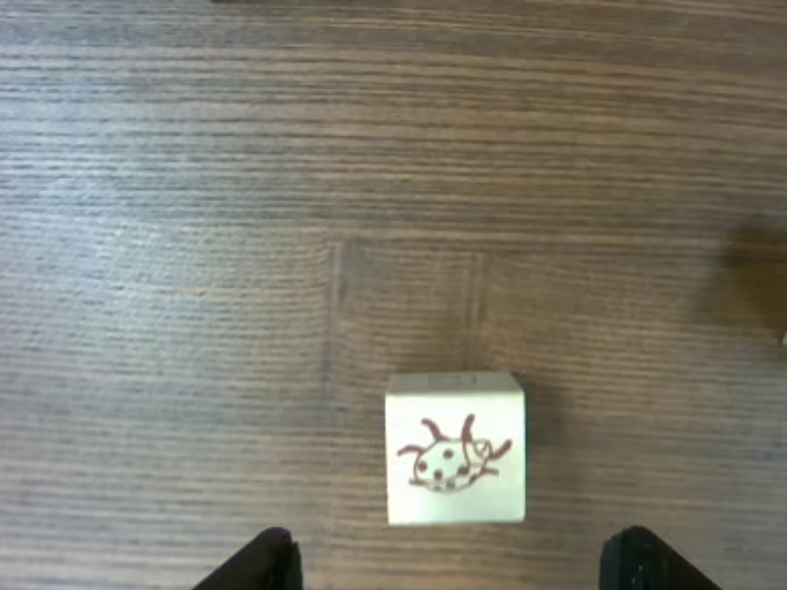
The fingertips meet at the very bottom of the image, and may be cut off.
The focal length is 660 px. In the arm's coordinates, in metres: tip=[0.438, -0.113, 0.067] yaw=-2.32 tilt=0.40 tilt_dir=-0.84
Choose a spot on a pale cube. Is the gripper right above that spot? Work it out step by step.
Pale cube: pixel (453, 412)
Where the gripper would land: (450, 472)
Gap right in the picture ≈ 0.000 m
Gap up in the picture ≈ 0.013 m
Picture right, in the arm's axes = (cos(yaw), sin(yaw)) = (cos(-2.32), sin(-2.32)) = (-0.681, -0.732)
Picture up, in the arm's axes = (-sin(yaw), cos(yaw)) = (0.732, -0.681)
Move = gap right · picture right + gap up · picture up = 0.000 · (-0.681, -0.732) + 0.013 · (0.732, -0.681) = (0.010, -0.009) m
New position = tip + move = (0.438, -0.113) + (0.010, -0.009) = (0.448, -0.122) m
Length of the move = √(0.010² + (-0.009)²) = 0.013 m
Lined up (within 0.02 m)? 0.013 < 0.02, so yes
